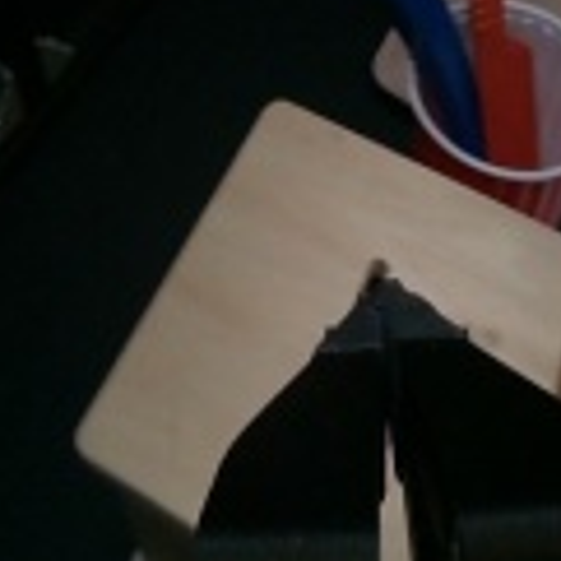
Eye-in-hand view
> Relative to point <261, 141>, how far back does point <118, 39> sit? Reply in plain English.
I'd say 22.5cm.
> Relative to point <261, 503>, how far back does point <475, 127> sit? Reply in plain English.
I'd say 26.7cm.
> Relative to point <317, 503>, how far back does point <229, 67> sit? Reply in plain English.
I'd say 44.9cm.
